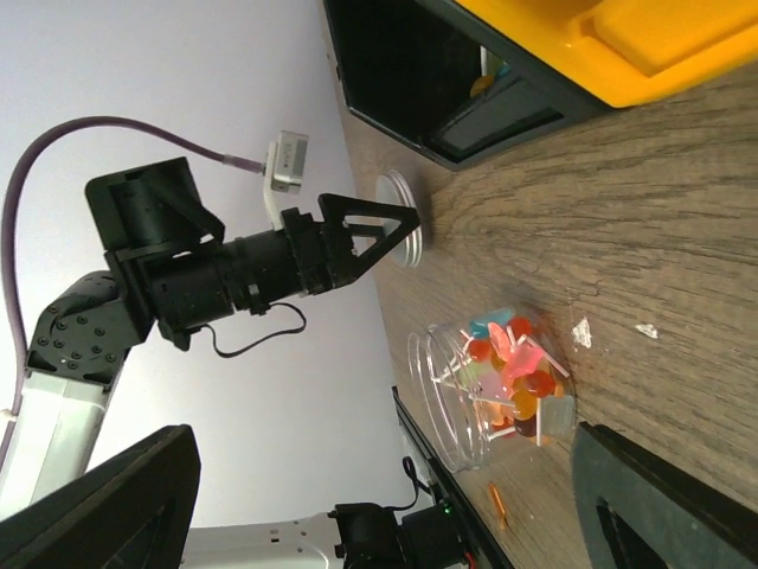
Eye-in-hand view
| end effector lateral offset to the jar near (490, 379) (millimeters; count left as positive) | -58 |
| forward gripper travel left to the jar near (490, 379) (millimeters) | 132 |
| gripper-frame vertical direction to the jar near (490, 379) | down |
